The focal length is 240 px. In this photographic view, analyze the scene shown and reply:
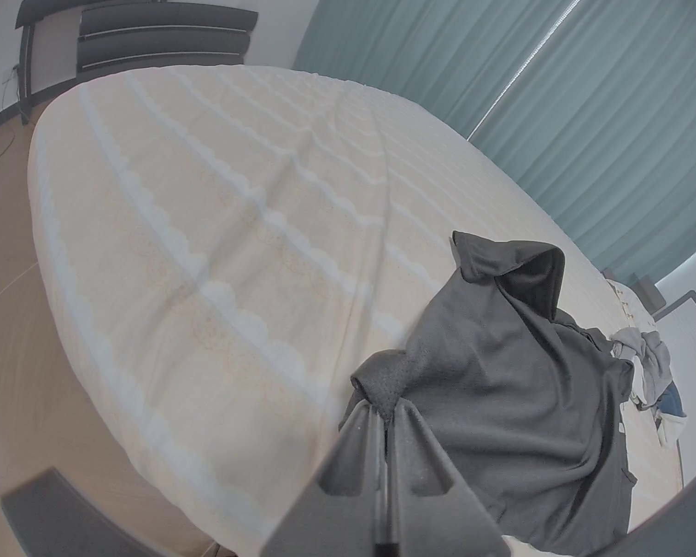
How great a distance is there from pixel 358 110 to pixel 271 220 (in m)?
0.439

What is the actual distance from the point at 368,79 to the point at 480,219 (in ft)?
5.581

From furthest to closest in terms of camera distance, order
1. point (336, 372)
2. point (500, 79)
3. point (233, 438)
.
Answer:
1. point (500, 79)
2. point (336, 372)
3. point (233, 438)

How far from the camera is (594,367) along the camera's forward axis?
0.781ft

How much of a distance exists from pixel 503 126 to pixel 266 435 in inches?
67.31

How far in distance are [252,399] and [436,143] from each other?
0.747 m

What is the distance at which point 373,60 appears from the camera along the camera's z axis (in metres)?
1.321

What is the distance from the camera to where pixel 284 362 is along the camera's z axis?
131 mm

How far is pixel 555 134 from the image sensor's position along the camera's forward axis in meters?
0.930

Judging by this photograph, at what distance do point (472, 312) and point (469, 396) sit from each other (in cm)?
8.6

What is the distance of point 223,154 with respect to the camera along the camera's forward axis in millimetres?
213

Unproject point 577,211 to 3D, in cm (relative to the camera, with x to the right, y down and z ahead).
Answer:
(142.0, -43.4, 104.5)

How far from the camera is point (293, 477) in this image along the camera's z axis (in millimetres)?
96

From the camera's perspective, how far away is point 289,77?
445 mm

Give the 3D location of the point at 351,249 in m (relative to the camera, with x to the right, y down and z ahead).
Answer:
(0.002, -0.025, 0.203)

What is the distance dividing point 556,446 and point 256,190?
1.161ft

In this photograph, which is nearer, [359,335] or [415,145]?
[359,335]

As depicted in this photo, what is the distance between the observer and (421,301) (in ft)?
0.649

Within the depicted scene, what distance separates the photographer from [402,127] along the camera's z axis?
21.42 inches

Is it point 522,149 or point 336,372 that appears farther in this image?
point 522,149

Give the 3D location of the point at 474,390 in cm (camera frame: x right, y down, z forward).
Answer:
(9.1, 8.4, 15.1)

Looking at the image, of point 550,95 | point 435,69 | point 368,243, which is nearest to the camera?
point 368,243

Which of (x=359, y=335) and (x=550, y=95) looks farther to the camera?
(x=550, y=95)
